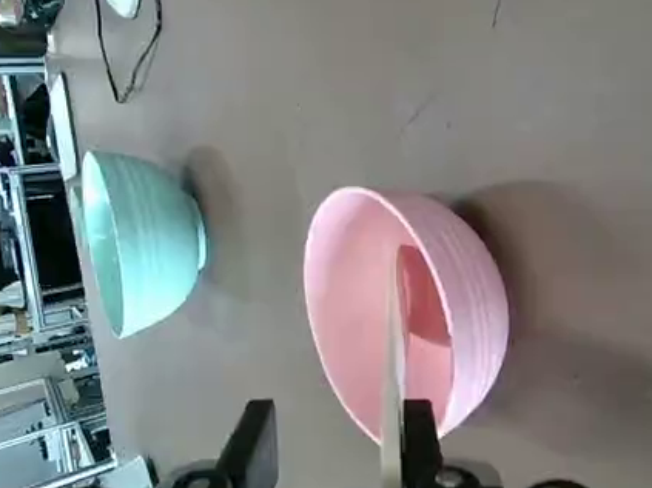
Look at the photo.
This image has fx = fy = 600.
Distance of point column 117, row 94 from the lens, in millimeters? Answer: around 933 mm
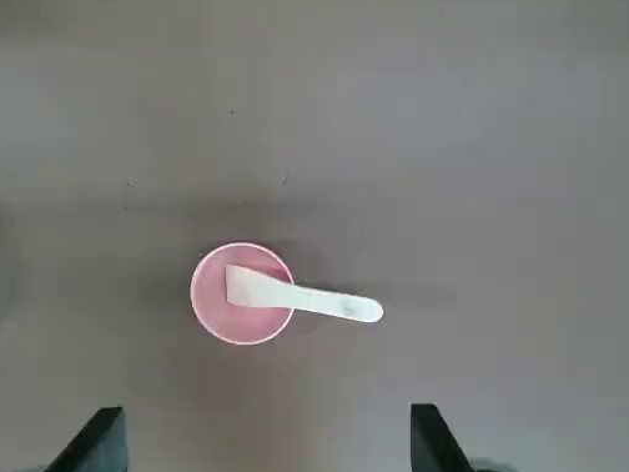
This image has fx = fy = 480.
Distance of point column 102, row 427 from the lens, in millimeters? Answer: around 123 mm
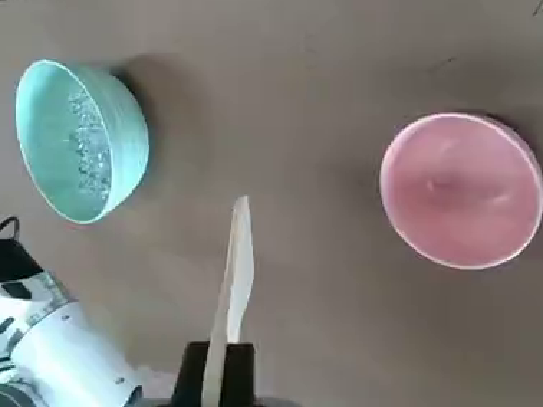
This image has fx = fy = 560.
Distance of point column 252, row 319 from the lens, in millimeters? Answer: around 685 mm
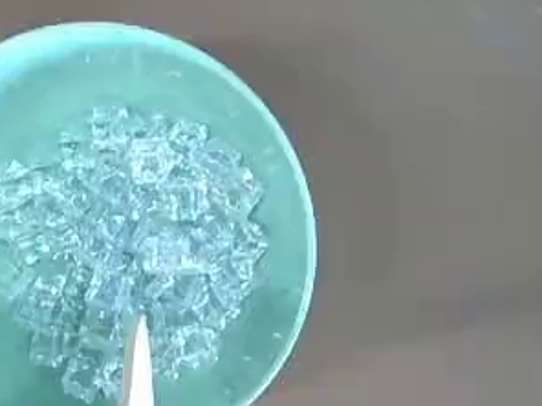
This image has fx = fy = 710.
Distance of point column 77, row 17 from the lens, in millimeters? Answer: around 394 mm
